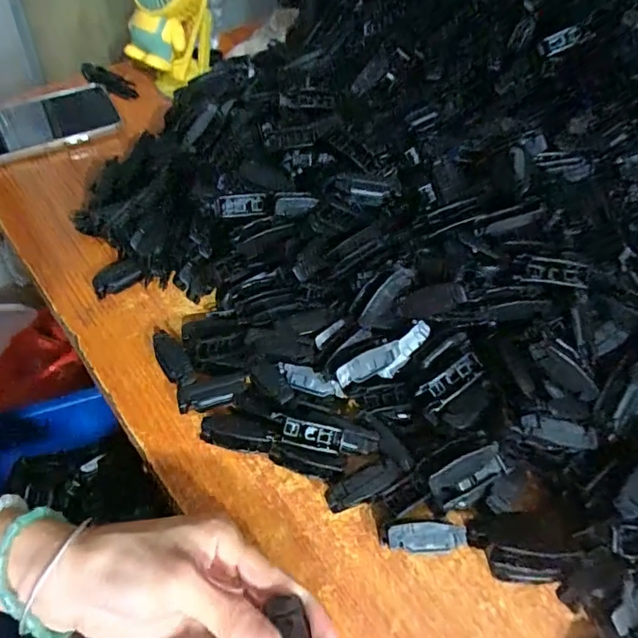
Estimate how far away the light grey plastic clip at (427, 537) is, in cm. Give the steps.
Endpoints: (385, 537), (467, 537)
Physical size: about 5.0 cm
Size in pixels = 467 - 385 = 82 px
Focal length: about 490 px
Distance = focal length * physical size / size in pixels = 490 * 5.0 / 82 = 29.9 cm
